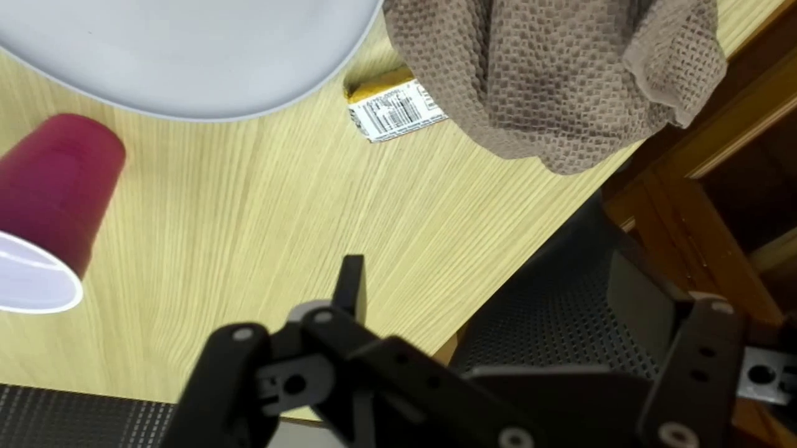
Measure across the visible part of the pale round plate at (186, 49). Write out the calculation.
Real size ≈ 19.6 cm
Edge pixels: (19, 61), (345, 61)
Size in pixels = 345 − 19 = 326 px
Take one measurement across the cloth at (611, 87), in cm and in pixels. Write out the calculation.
Real size ≈ 15.5 cm
Edge pixels: (424, 87), (716, 87)
Size in pixels = 716 − 424 = 292 px
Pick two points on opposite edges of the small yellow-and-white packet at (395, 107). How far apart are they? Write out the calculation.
Real size ≈ 4.0 cm
Edge pixels: (382, 75), (405, 133)
Size in pixels = √((405 − 382)² + (133 − 75)²) = 62 px
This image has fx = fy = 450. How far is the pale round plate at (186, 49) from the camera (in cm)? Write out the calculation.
Distance = focal length × real size / size in pixels = 450 × 19.6 / 326 = 27.1 cm
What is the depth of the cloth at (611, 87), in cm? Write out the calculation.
Distance = focal length × real size / size in pixels = 450 × 15.5 / 292 = 23.9 cm
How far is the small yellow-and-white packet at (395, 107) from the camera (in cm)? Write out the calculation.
Distance = focal length × real size / size in pixels = 450 × 4.0 / 62 = 29.0 cm
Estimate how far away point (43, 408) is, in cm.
89.2
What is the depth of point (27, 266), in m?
0.313
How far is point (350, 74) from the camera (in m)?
0.305
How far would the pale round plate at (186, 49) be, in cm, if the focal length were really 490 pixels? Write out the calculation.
Distance = focal length × real size / size in pixels = 490 × 19.6 / 326 = 29.5 cm
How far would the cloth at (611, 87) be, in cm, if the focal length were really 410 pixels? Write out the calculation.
Distance = focal length × real size / size in pixels = 410 × 15.5 / 292 = 21.8 cm
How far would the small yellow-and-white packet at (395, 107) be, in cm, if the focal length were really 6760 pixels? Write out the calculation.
Distance = focal length × real size / size in pixels = 6760 × 4.0 / 62 = 436.1 cm
